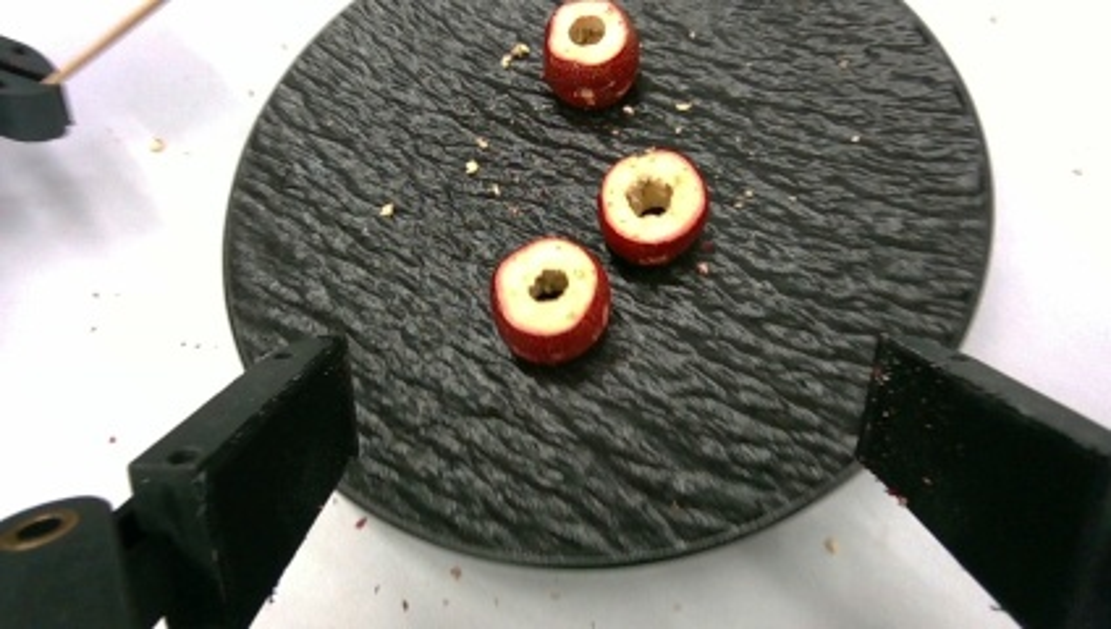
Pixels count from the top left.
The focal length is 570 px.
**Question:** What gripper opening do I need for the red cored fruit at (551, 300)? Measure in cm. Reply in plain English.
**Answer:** Around 2.9 centimetres, I'd say.

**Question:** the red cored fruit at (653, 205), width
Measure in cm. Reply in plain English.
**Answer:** Something like 2.8 centimetres.

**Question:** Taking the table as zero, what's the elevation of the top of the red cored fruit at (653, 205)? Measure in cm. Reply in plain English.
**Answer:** It reaches 2.8 centimetres.

